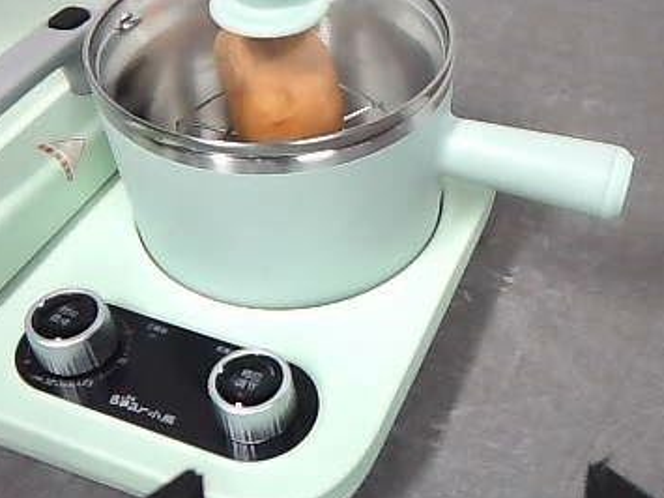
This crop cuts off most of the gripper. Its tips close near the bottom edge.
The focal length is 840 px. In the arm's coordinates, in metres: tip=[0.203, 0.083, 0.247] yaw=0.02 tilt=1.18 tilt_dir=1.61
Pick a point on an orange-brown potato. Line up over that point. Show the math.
Orange-brown potato: at (275, 79)
Going straight down, the gripper lands: below the picture
Error right in the picture ≈ -0.054 m
Error up in the picture ≈ 0.256 m
Picture right, in the arm's axes = (cos(yaw), sin(yaw)) = (cos(0.02), sin(0.02)) = (1.000, 0.020)
Picture up, in the arm's axes = (-sin(yaw), cos(yaw)) = (-0.020, 1.000)
Move = error right · picture right + error up · picture up = -0.054 · (1.000, 0.020) + 0.256 · (-0.020, 1.000) = (-0.059, 0.255) m
Goal = tip + move = (0.203, 0.083) + (-0.059, 0.255) = (0.144, 0.338) m
Distance to move = √((-0.059)² + 0.255²) = 0.262 m
Lined up before moving (within 0.02 m)? 0.262 ≥ 0.02, so no
